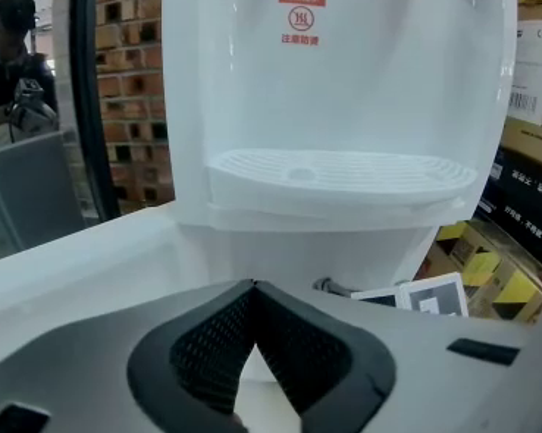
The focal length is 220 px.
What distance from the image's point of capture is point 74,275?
12.9 centimetres

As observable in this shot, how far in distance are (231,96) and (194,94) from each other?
0.102 ft

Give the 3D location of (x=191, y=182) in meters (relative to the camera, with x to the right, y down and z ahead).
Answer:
(-0.057, -0.023, 0.153)

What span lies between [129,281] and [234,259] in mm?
107

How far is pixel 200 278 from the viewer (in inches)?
9.24

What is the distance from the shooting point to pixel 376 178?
0.455 feet

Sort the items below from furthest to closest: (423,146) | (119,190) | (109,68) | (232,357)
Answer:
(119,190)
(109,68)
(423,146)
(232,357)

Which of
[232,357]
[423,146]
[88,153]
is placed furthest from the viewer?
[88,153]

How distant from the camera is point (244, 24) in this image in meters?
0.113

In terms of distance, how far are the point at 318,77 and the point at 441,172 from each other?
0.125 meters

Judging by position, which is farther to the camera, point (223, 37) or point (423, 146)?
point (423, 146)

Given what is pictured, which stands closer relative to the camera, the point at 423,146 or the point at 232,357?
the point at 232,357

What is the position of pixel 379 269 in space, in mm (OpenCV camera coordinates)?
(133, 69, 267)

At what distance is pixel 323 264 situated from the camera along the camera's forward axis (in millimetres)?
254

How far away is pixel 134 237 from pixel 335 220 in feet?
0.505

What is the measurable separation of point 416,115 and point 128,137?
592 millimetres

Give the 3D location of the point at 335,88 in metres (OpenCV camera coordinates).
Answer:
(0.049, -0.092, 0.142)

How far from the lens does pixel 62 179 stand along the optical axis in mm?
495

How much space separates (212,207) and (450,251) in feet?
1.479

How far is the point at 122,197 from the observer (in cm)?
57.6

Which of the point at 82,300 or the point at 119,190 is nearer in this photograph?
the point at 82,300

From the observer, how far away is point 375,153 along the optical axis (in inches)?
6.77

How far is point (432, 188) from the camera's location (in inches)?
5.18
